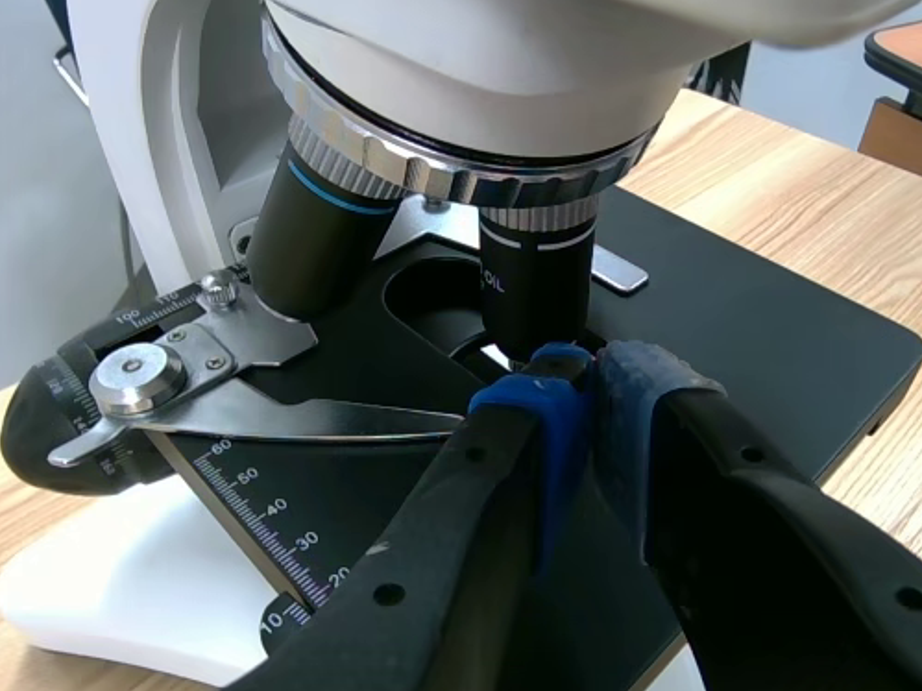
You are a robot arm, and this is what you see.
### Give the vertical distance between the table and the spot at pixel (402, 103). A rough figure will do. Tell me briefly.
Its height is 25 cm.

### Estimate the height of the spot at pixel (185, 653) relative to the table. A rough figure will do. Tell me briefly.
Its height is 4 cm.

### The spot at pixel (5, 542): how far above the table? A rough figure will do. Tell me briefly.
It's 0 cm up.

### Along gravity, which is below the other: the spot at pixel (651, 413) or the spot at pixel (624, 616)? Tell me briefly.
It's the spot at pixel (624, 616).

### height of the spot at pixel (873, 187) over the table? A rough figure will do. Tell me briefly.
Its height is 0 cm.

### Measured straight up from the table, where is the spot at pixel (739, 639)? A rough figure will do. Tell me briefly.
It's 21 cm up.

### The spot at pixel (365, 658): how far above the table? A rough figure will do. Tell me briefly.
It's 23 cm up.

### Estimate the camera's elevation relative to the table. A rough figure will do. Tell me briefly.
The camera is at 30 cm.

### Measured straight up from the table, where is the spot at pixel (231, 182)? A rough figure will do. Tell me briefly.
Its height is 20 cm.

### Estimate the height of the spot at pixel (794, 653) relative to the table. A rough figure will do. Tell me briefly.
Its height is 22 cm.

